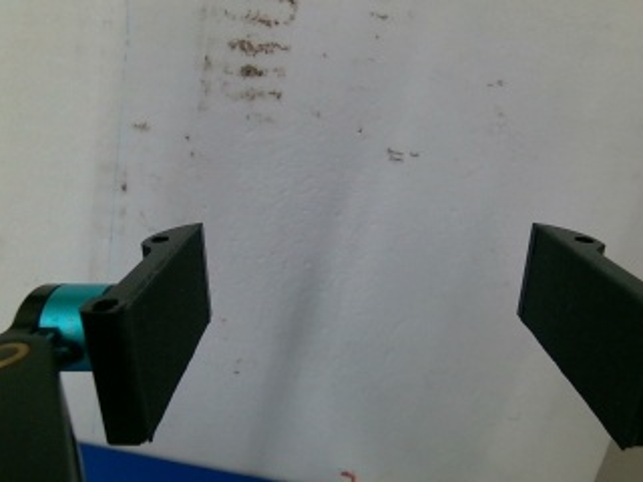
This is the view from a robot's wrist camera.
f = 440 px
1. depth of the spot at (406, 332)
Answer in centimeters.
Approximately 24.0 cm
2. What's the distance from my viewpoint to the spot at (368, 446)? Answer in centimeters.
Approximately 25.6 cm
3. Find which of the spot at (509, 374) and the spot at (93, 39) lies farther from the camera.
The spot at (509, 374)
